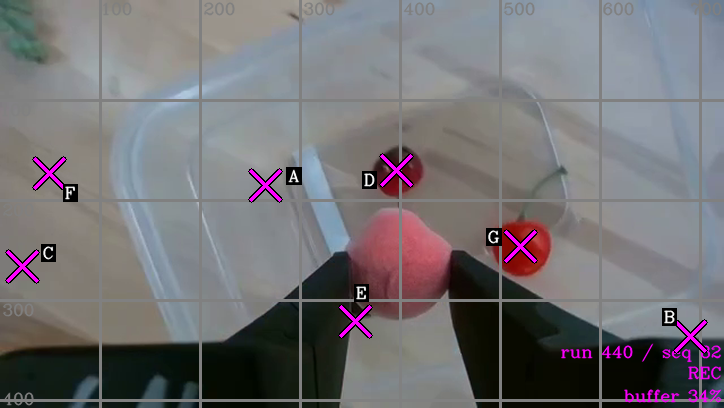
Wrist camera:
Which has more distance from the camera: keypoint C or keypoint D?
Keypoint C.
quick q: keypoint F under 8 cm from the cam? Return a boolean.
False
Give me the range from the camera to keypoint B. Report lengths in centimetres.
Approximately 18.0 cm.
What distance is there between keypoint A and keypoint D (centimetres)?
Approximately 6.8 cm.
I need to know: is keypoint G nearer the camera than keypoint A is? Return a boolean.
True
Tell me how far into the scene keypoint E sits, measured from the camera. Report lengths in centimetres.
Approximately 19.4 cm.
